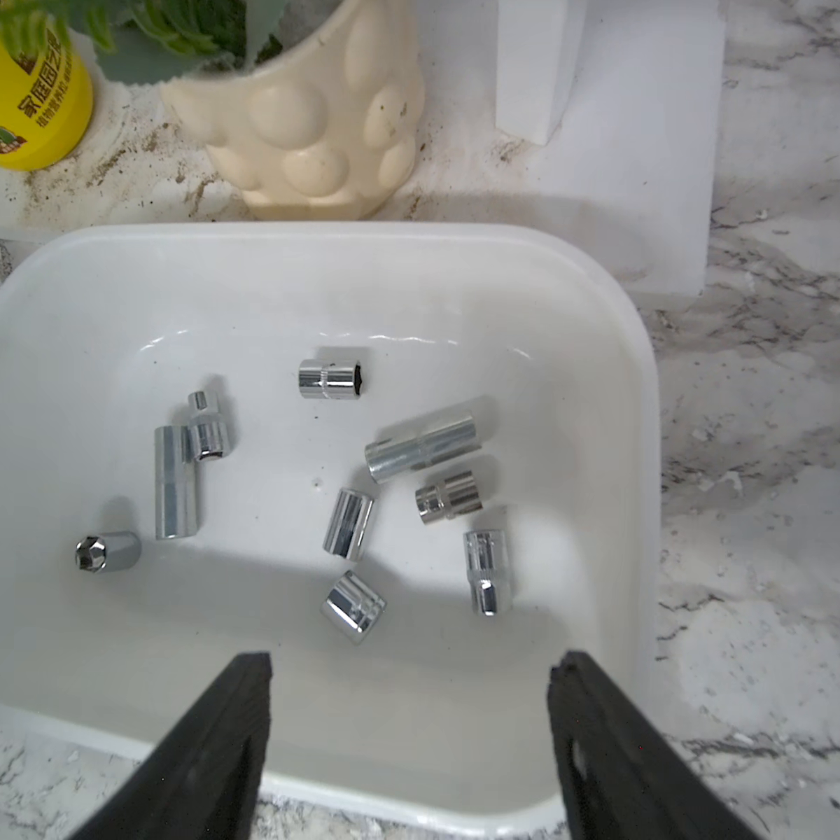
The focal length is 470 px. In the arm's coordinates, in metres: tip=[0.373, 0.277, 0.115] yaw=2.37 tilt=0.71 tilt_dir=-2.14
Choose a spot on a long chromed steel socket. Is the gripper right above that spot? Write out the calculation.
Long chromed steel socket: pixel (444, 439)
Where the gripper would land: (441, 608)
Offset right in the image ≈ 0.002 m
Offset up in the image ≈ 0.065 m
Image right, in the arm's axes = (cos(yaw), sin(yaw)) = (cos(2.37), sin(2.37)) = (-0.717, 0.697)
Image up, in the arm's axes = (-sin(yaw), cos(yaw)) = (-0.697, -0.717)
Move = offset right · image right + offset up · image up = 0.002 · (-0.717, 0.697) + 0.065 · (-0.697, -0.717) = (-0.047, -0.045) m
Goal = tip + move = (0.373, 0.277) + (-0.047, -0.045) = (0.326, 0.232) m
Distance to move = √((-0.047)² + (-0.045)²) = 0.065 m
Lined up (within 0.02 m)? 0.065 ≥ 0.02, so no
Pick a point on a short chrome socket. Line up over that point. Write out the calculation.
Short chrome socket: pixel (108, 552)
Where the gripper would land: (441, 608)
Offset right in the image ≈ -0.146 m
Offset up in the image ≈ 0.018 m
Image right, in the arm's axes = (cos(yaw), sin(yaw)) = (cos(2.37), sin(2.37)) = (-0.717, 0.697)
Image up, in the arm's axes = (-sin(yaw), cos(yaw)) = (-0.697, -0.717)
Move = offset right · image right + offset up · image up = -0.146 · (-0.717, 0.697) + 0.018 · (-0.697, -0.717) = (0.092, -0.115) m
Goal = tip + move = (0.373, 0.277) + (0.092, -0.115) = (0.465, 0.162) m
Distance to move = √(0.092² + (-0.115)²) = 0.147 m
Already lined up (within 0.02 m)? 0.147 ≥ 0.02, so no
